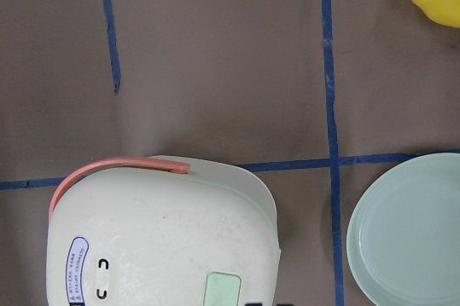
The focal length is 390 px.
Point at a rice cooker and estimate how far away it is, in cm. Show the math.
Position in the image: (160, 254)
Edges: (47, 245), (277, 277)
Apparent size = sqrt((277 - 47)^2 + (277 - 245)^2) = 232 px
Actual size: about 18.3 cm
Distance from the camera = focal length * actual size / apparent size = 390 * 18.3 / 232 = 30.8 cm
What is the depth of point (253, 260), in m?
0.29
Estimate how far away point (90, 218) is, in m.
0.30
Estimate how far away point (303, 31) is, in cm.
42.9
